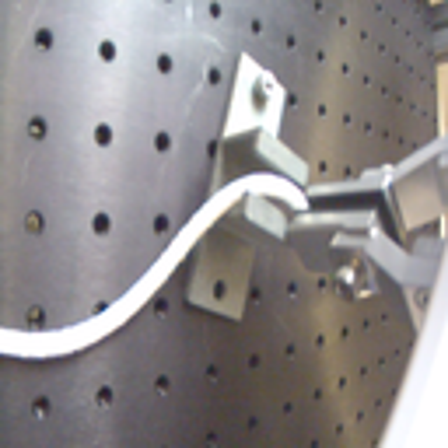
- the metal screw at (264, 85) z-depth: 16.3 cm
